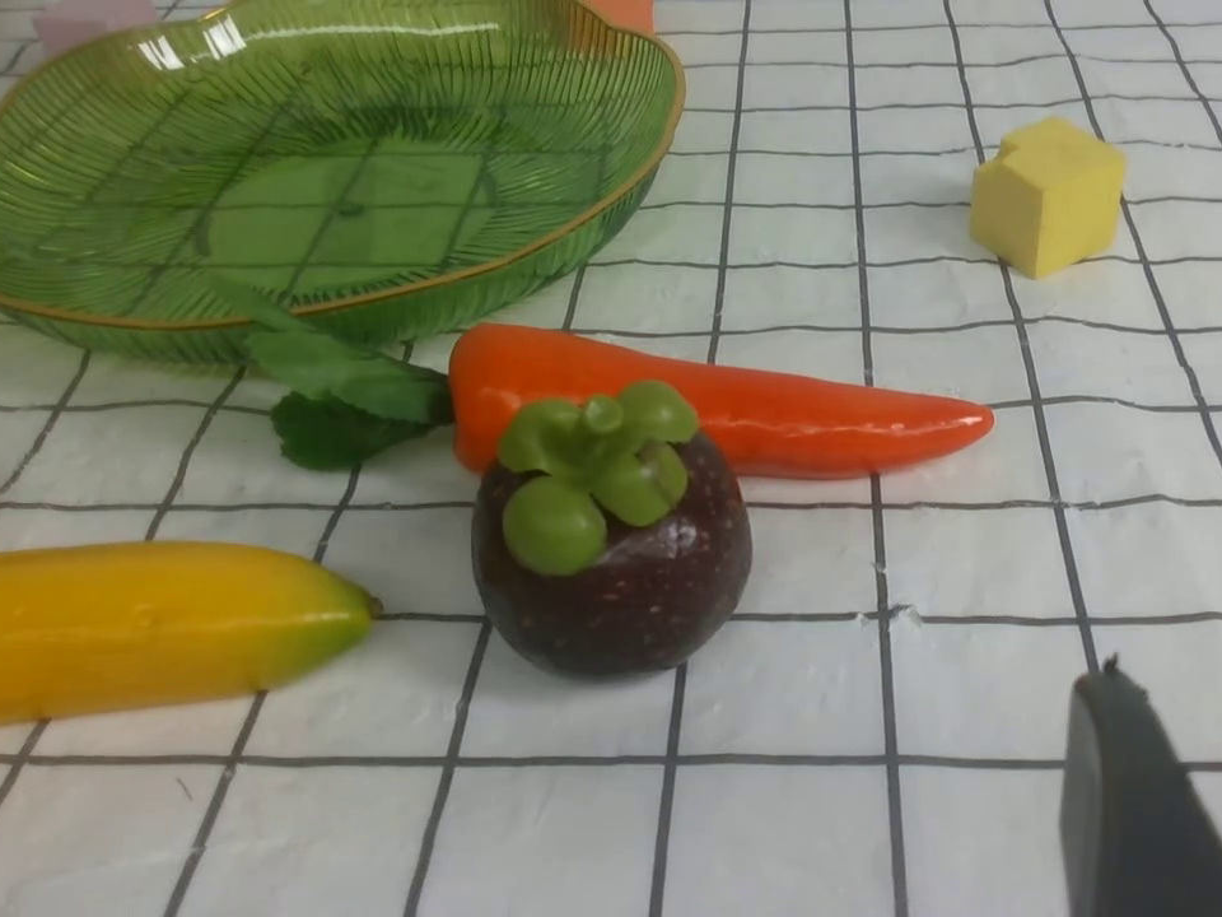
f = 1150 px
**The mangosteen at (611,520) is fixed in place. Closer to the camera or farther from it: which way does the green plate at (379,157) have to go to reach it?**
Closer.

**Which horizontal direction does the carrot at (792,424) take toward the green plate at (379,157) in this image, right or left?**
Left.

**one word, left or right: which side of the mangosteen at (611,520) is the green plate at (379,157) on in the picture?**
Left.

